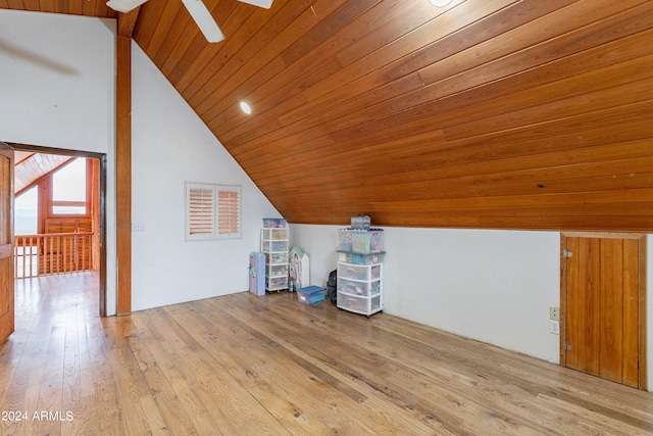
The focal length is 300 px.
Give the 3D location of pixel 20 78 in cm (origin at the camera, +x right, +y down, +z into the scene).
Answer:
(-320, -146, 317)

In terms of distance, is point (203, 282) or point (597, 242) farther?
point (203, 282)

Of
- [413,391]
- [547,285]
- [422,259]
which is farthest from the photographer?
[422,259]

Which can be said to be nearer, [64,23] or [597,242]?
[597,242]

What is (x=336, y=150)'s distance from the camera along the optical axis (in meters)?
3.09

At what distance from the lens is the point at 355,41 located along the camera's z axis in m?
2.08

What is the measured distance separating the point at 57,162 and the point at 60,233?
161cm

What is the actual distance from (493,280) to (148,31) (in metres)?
4.52

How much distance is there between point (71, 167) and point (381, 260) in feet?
26.6

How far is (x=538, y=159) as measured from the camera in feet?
6.82

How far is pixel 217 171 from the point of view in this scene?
454 centimetres

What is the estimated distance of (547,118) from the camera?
1.83m

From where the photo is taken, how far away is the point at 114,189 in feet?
12.1

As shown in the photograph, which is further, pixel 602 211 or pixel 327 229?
pixel 327 229

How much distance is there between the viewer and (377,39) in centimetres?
199

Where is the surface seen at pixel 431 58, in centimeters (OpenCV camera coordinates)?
(66, -100, 191)

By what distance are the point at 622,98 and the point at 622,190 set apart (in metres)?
0.71

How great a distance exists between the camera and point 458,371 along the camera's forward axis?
2.36 m

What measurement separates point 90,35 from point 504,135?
15.0 ft

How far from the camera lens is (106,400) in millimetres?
1998

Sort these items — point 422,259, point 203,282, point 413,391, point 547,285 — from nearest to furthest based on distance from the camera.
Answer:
point 413,391, point 547,285, point 422,259, point 203,282

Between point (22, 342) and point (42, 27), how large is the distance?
3.30 meters

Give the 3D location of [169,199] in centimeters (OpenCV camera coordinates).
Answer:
(-213, -25, 411)
